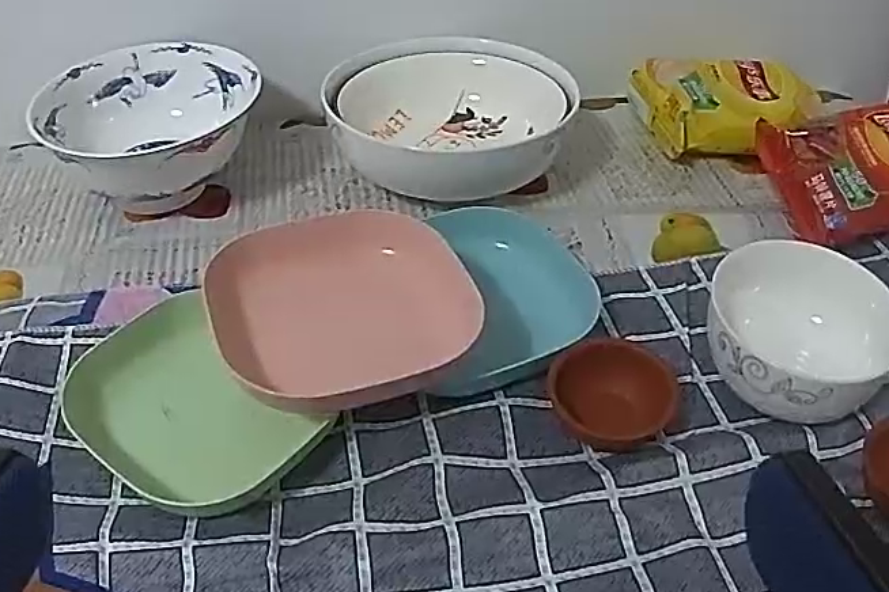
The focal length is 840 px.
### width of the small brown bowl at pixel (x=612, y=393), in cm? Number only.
6.8

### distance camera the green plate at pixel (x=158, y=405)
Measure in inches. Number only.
18.0

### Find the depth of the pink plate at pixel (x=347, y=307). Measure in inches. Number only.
18.8

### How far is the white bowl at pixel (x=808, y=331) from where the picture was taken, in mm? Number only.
469

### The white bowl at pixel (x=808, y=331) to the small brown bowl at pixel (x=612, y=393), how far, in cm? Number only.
13.7

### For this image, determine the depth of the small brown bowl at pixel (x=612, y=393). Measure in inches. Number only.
17.8

